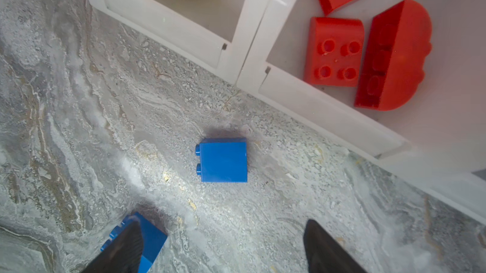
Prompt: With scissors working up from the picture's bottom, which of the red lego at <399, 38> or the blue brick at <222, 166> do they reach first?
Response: The blue brick

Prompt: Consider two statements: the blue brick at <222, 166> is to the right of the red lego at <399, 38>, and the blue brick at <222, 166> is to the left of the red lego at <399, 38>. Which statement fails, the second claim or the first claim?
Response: The first claim

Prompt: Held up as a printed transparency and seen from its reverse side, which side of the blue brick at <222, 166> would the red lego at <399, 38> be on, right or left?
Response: Left

